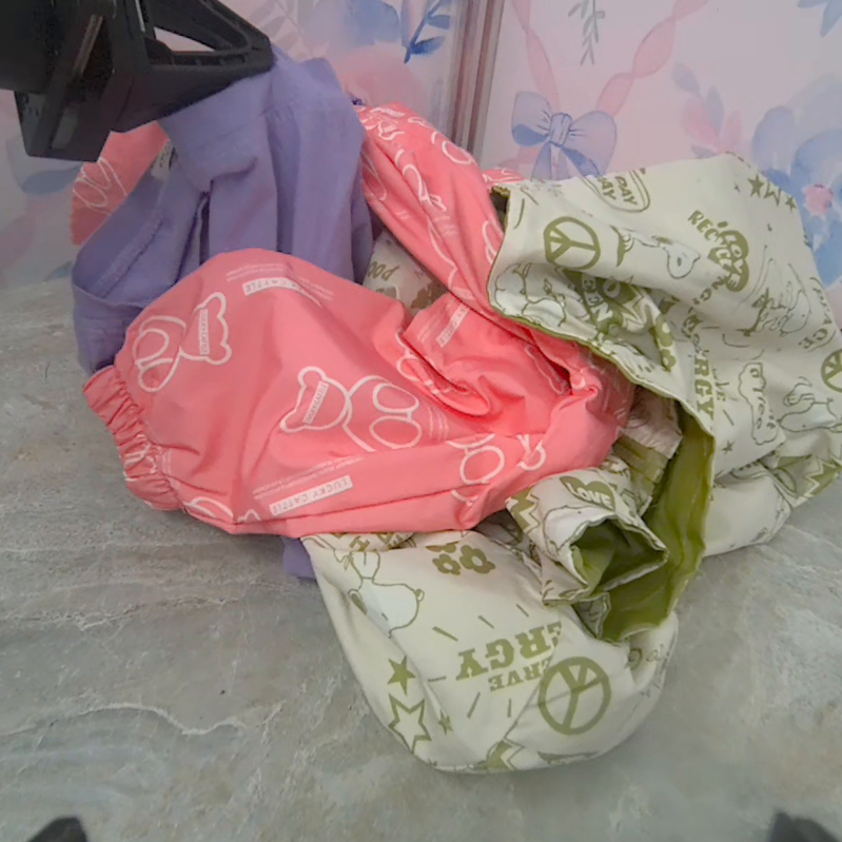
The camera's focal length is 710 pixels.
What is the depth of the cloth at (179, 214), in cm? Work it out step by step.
Real size ≈ 15.3 cm
Edge pixels: (80, 249), (359, 153)
Size in pixels = √((359 − 80)² + (249 − 153)²) = 295 px
Distance = focal length × real size / size in pixels = 710 × 15.3 / 295 = 36.8 cm
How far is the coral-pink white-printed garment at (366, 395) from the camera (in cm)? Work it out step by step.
Real size ≈ 16.1 cm
Edge pixels: (237, 252), (479, 520)
Size in pixels = √((479 − 237)² + (520 − 252)²) = 361 px
Distance = focal length × real size / size in pixels = 710 × 16.1 / 361 = 31.7 cm
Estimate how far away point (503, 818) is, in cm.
31.0
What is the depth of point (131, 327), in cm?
35.9
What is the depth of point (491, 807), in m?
0.314
